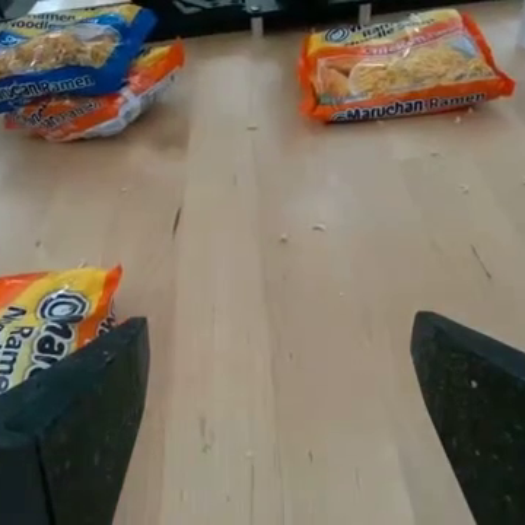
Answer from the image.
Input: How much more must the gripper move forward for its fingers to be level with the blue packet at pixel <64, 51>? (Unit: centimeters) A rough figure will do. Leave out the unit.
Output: 26
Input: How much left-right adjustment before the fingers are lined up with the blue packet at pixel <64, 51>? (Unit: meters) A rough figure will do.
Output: left by 0.13
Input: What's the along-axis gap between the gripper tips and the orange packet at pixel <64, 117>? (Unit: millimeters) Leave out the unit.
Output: 266
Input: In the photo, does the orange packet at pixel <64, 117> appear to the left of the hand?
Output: Yep.
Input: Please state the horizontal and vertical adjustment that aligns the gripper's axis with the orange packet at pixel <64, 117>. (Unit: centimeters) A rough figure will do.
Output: left by 14, up by 3
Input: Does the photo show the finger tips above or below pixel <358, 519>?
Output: Above.
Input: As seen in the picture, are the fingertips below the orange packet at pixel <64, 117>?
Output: Yep.
